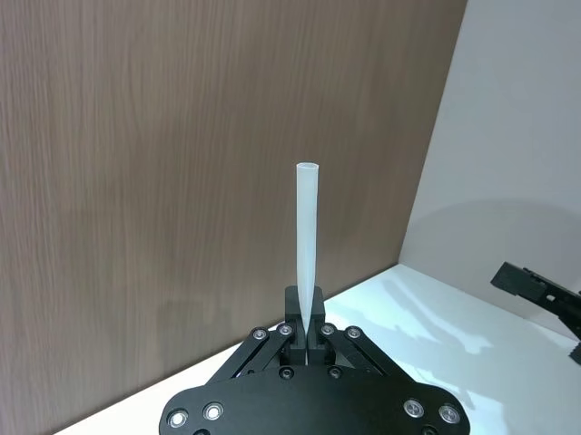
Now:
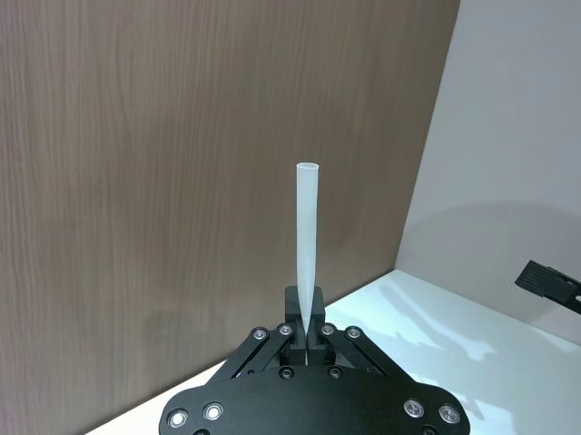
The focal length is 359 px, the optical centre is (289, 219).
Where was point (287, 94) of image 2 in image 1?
[290, 97]
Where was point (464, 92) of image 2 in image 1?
[469, 90]
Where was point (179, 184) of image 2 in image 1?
[186, 183]
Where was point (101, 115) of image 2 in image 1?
[114, 121]
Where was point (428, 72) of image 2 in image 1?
[434, 71]
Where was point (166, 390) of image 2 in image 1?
[175, 373]
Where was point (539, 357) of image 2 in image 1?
[536, 352]
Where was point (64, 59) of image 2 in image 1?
[81, 72]
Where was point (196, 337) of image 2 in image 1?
[202, 325]
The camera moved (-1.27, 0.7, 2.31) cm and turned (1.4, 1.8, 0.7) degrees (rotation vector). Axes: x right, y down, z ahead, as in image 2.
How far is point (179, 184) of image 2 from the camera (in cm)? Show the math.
In image 1: (186, 183)
Lens distortion: small
Corrected for the turn = (186, 183) rotated by (-1.4, -1.8, -0.7) degrees = (174, 193)
Disparity in y = 193 - 184 = 9 px, too small to triangulate
Depth by eye ≈ 35.0 cm
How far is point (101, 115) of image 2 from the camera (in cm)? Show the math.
In image 1: (114, 121)
Lens distortion: small
Corrected for the turn = (114, 121) rotated by (-1.4, -1.8, -0.7) degrees = (100, 131)
Disparity in y = 131 - 115 = 16 px
Pixels from centre = 131 - 219 = -88 px
Depth = (focal length * move down - pixels from centre * move ahead) / disparity = (359 * 0.7 - (-88) * 2.31) / 16 = (251.3 - (-203.28)) / 16 = 454.58 / 16 = 28.4 cm
